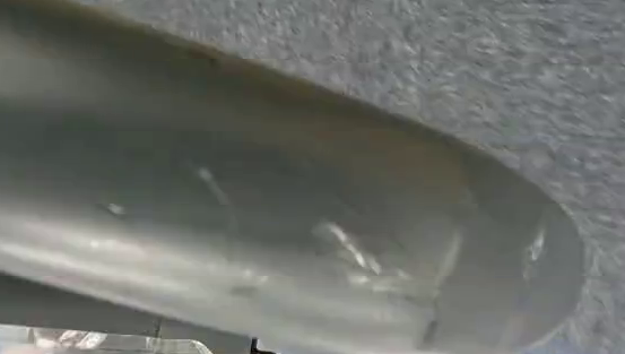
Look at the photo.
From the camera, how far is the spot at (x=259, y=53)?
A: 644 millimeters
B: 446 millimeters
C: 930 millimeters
C
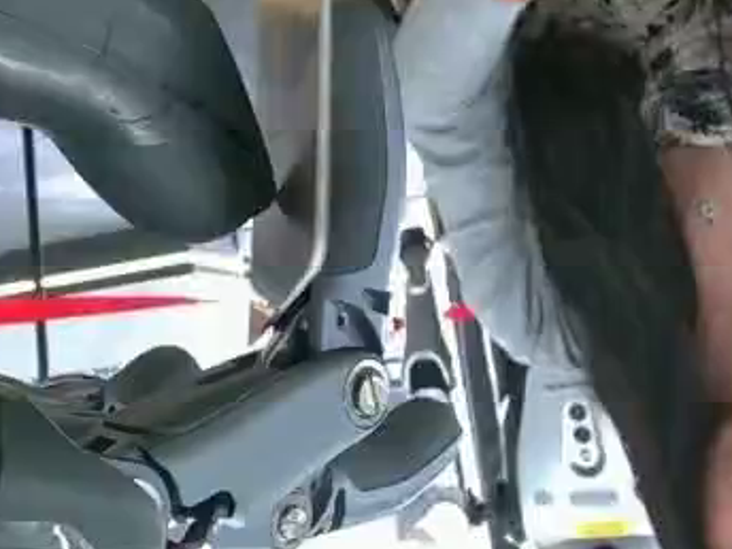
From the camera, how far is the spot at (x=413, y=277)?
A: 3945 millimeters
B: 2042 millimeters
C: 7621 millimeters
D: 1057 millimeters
B
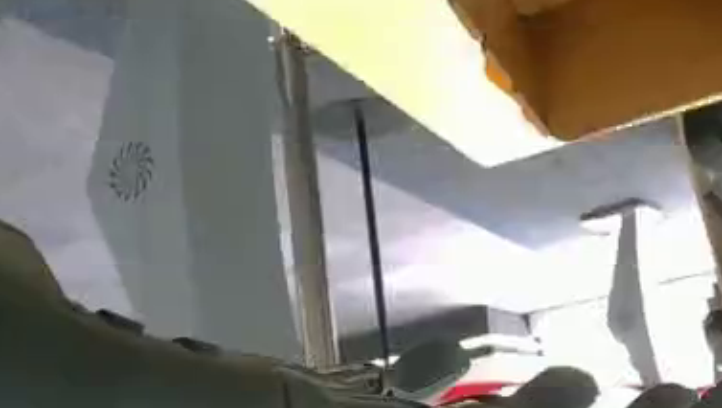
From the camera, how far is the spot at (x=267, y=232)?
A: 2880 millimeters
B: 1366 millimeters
B
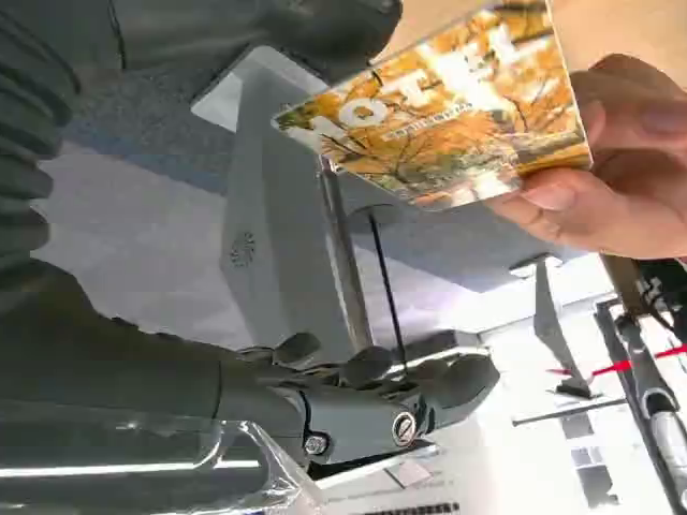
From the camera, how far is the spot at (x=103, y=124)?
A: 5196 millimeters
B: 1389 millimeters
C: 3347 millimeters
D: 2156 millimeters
B
